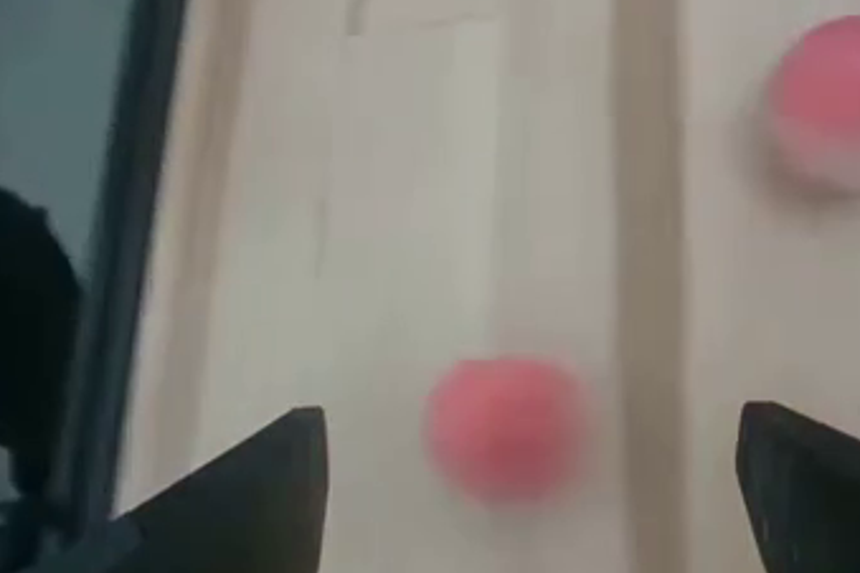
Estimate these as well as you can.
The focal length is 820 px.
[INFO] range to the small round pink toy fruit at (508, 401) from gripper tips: 2.0 inches
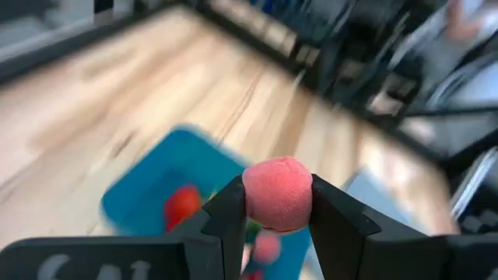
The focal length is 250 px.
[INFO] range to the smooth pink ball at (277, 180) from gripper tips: 0.7 inches
